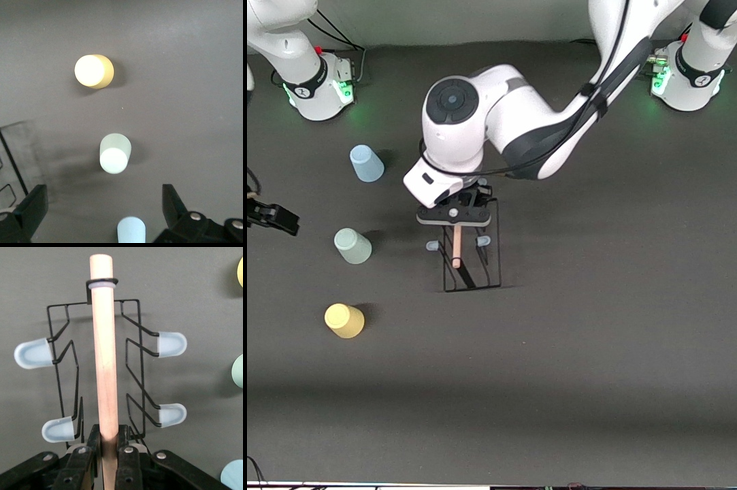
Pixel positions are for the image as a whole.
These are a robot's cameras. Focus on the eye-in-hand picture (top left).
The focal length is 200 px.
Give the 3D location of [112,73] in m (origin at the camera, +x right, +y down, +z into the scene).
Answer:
(-0.021, -0.106, 0.431)

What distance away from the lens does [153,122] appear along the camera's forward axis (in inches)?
18.43

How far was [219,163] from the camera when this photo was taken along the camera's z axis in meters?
0.489

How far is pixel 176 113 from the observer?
1.519 feet

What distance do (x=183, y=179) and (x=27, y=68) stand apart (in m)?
0.465

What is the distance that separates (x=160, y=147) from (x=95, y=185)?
0.193 meters

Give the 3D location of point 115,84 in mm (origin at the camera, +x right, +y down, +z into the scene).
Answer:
(-15, -84, 450)

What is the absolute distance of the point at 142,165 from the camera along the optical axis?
491 mm

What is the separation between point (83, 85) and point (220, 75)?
0.311 m

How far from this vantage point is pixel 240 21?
1.383ft

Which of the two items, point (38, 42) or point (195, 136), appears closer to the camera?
point (38, 42)

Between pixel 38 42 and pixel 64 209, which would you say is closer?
pixel 38 42

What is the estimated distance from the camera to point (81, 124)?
1.541 ft

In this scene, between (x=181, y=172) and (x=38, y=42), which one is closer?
(x=38, y=42)

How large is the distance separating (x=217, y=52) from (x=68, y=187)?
47.9cm

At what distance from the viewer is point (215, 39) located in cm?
42.9

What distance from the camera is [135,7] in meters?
0.416
